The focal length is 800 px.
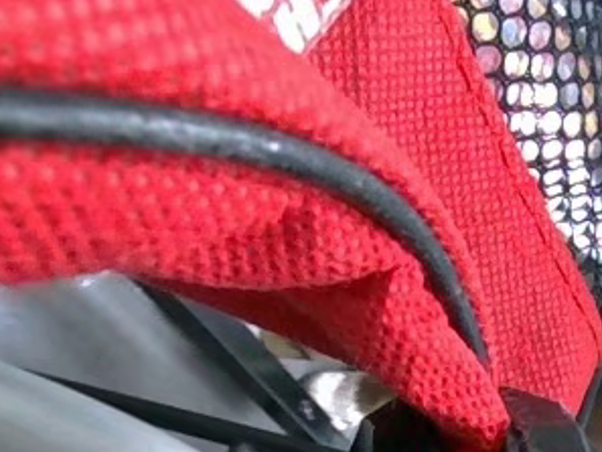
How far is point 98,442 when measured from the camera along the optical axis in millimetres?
284

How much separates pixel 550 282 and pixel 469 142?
0.093ft

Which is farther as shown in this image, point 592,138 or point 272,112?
point 592,138

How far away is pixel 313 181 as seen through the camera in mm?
62

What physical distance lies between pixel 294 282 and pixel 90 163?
1.9 cm

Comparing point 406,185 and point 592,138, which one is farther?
point 592,138

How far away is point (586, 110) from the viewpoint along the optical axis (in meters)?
0.15

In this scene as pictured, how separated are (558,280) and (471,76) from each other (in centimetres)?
3.7

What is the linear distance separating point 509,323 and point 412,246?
2.46 inches

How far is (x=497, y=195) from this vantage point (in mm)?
120

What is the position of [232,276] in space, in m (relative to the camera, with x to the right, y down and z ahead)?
(-0.006, 0.004, 0.067)

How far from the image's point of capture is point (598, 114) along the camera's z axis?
6.13 inches

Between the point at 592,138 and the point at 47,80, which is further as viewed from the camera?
the point at 592,138

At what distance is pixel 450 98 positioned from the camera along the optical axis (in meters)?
0.12

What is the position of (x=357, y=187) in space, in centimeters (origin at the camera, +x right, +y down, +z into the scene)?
(0.5, -0.3, 6.4)

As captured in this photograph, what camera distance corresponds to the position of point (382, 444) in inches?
2.82

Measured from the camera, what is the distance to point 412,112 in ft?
0.38

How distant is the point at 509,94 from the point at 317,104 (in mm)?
90

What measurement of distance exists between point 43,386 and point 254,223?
0.28 metres

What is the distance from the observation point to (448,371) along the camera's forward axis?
71 mm

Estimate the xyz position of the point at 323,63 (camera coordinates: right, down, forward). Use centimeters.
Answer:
(0.3, -2.2, 11.4)
